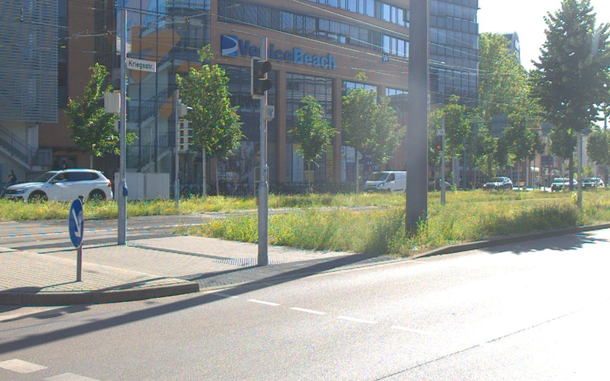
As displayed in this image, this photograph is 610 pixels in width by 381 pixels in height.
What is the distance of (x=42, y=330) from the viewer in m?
7.31

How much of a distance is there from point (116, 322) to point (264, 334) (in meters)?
1.53

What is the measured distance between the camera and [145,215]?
27378 mm

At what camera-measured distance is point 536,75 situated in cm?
2453

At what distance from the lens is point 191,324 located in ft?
25.3

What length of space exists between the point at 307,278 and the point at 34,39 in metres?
46.0

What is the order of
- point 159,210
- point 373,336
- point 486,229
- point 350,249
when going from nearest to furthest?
point 373,336, point 350,249, point 486,229, point 159,210

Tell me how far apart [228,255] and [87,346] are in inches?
264

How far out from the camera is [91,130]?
1673 inches

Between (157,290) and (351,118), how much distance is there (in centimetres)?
3410

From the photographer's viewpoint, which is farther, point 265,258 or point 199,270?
point 265,258

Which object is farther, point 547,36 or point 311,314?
point 547,36

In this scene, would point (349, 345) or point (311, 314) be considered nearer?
point (349, 345)

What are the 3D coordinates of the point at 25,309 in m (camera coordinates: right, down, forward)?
(-3.03, 1.23, 8.34)

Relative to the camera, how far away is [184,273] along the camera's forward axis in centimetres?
1120

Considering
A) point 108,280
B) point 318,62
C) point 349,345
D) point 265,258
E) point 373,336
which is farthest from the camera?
point 318,62

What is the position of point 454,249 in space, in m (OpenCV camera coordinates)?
(2.83, 1.07, 14.97)

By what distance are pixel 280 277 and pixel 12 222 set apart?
1449cm

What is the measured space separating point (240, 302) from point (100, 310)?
1.62 meters

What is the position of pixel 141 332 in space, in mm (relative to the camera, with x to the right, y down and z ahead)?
(-1554, 1281, 7356)

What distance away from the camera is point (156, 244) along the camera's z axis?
1502cm

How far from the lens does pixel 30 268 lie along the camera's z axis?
10.5 m

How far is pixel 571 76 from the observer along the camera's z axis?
76.7 ft
